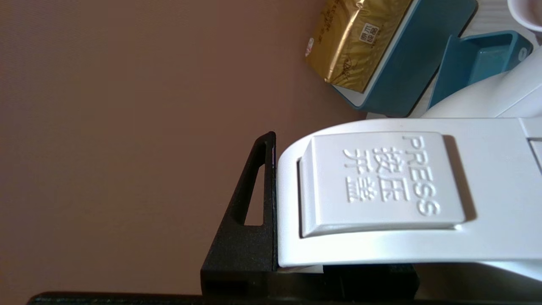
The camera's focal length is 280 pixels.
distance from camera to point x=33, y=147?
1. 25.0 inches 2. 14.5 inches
2
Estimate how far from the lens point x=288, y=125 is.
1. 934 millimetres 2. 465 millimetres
2
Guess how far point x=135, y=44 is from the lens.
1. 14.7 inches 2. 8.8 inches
1
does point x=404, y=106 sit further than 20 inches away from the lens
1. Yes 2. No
2
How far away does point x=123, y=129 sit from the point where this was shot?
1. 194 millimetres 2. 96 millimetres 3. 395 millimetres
3
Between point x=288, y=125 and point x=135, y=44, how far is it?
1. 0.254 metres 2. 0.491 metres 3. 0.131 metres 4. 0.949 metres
1
